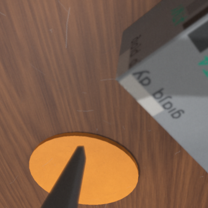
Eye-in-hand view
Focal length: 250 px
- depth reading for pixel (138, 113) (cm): 18
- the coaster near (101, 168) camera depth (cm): 22
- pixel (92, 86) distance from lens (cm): 17
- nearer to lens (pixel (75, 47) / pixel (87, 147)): pixel (75, 47)
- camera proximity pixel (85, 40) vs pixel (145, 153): pixel (85, 40)
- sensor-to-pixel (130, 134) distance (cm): 20
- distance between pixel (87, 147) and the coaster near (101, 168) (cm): 3
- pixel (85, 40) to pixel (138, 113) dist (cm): 7
